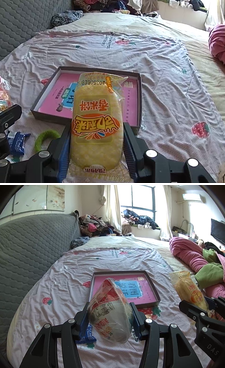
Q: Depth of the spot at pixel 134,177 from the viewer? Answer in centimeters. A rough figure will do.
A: 7 centimeters
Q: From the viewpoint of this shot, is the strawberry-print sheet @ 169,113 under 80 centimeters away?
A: Yes
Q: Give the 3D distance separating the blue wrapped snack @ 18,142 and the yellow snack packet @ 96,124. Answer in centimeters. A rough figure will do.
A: 29 centimeters
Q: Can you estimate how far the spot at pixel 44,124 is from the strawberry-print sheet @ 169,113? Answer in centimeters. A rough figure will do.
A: 35 centimeters
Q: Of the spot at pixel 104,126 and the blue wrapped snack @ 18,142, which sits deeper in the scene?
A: The blue wrapped snack @ 18,142
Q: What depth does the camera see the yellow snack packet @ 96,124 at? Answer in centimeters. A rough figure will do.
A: 10 centimeters
